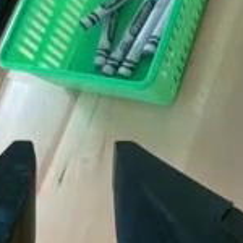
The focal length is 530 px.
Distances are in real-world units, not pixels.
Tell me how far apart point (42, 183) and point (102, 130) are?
5.3 cm

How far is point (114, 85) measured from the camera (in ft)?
0.94

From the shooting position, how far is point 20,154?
0.313 feet

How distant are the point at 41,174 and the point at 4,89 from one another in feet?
0.27

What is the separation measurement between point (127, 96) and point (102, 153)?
0.04 m

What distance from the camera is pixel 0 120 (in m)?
0.39

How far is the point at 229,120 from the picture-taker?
1.034 feet

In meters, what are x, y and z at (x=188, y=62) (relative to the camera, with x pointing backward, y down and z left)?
(-0.341, -0.038, -0.041)

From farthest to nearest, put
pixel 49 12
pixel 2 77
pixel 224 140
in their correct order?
pixel 2 77
pixel 49 12
pixel 224 140

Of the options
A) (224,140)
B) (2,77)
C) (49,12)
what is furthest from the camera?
(2,77)

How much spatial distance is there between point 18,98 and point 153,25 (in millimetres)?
114

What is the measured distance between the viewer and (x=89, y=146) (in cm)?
34.6

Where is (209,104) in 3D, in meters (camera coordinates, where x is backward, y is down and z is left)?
(-0.323, -0.011, -0.050)

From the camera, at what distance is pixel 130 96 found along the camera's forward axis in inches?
12.64

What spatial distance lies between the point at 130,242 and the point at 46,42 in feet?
0.93

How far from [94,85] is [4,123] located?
0.11 meters

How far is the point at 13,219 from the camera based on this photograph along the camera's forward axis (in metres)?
0.07

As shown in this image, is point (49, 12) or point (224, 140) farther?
point (49, 12)

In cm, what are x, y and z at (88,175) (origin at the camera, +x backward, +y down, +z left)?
(-33.8, 3.4, 2.2)

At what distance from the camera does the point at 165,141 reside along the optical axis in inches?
12.83

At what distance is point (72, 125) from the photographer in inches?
14.10
